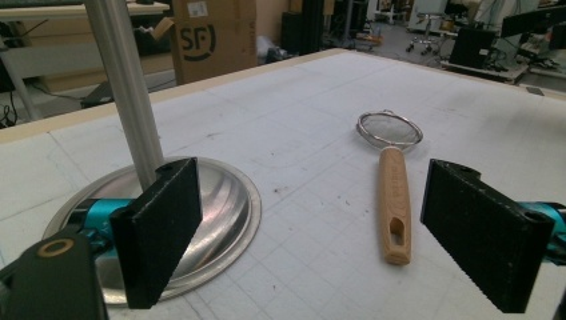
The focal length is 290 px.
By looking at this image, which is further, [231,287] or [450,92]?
[450,92]

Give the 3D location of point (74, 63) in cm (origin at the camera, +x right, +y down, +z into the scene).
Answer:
(-145.1, -67.2, 199.3)

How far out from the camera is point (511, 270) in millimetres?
63

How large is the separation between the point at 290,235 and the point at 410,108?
29.8 cm

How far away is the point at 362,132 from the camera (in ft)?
1.045

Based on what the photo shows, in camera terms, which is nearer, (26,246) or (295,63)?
(26,246)

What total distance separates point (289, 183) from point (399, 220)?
0.098 metres

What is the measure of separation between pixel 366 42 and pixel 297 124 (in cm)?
310.5

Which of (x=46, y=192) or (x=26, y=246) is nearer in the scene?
(x=26, y=246)

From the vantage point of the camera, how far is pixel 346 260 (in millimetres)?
191

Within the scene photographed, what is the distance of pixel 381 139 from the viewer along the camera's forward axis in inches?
11.83

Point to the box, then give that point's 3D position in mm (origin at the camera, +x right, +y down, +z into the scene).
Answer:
[214, 36], at (-412, -739, 1726)

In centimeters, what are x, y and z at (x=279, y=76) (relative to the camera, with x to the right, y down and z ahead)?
(-0.6, -14.9, 51.6)

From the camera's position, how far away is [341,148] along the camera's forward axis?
0.313m

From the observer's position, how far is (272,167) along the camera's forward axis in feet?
0.912

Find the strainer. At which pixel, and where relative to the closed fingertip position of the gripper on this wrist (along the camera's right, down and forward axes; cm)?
(389, 128), offset (12.1, -4.6, 24.4)

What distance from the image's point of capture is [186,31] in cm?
165.2

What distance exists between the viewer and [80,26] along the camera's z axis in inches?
84.53

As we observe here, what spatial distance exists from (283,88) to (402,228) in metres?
0.320
